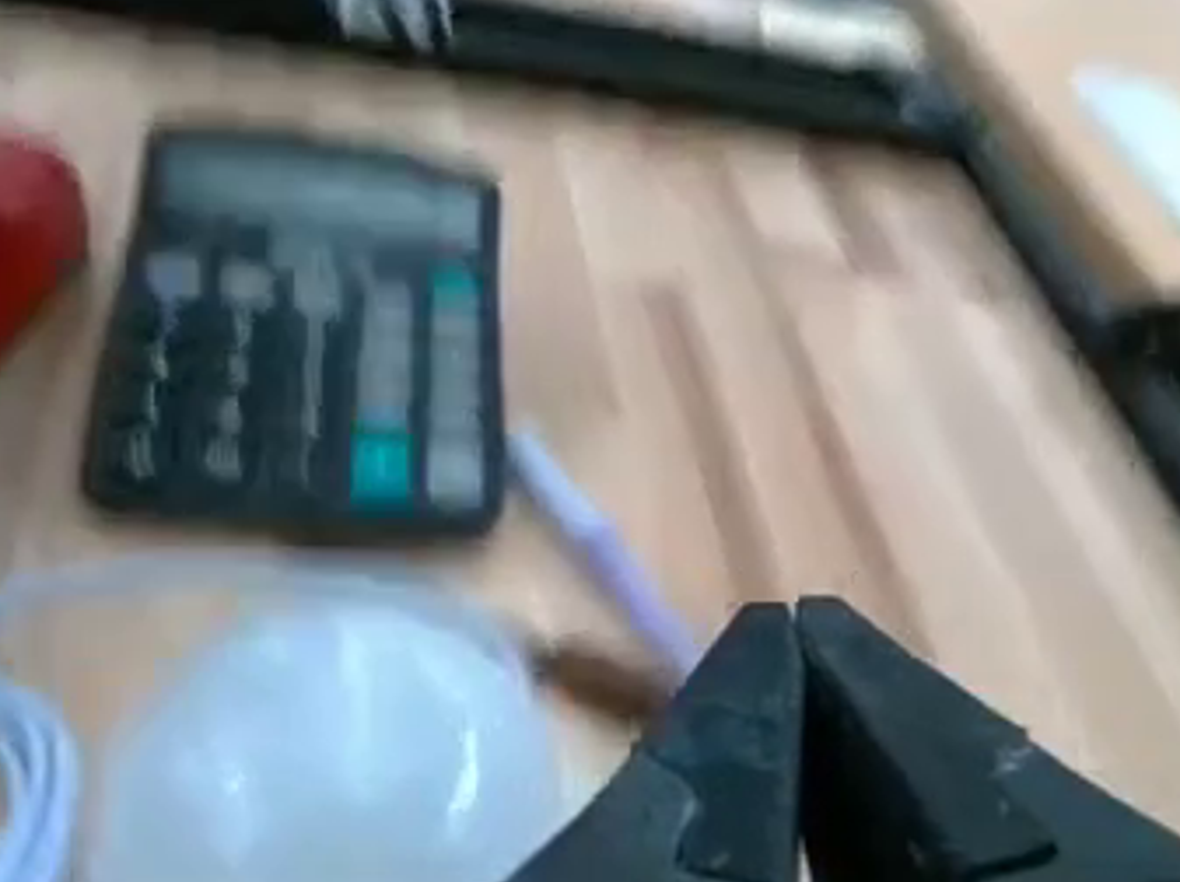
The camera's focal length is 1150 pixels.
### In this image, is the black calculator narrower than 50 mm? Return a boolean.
false

